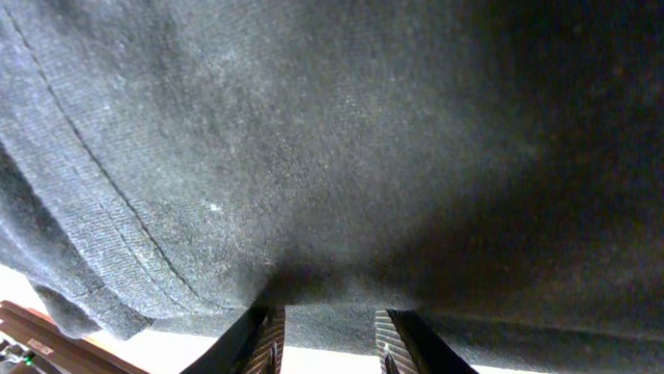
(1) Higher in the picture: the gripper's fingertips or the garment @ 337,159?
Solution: The garment @ 337,159
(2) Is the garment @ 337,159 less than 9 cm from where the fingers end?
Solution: Yep
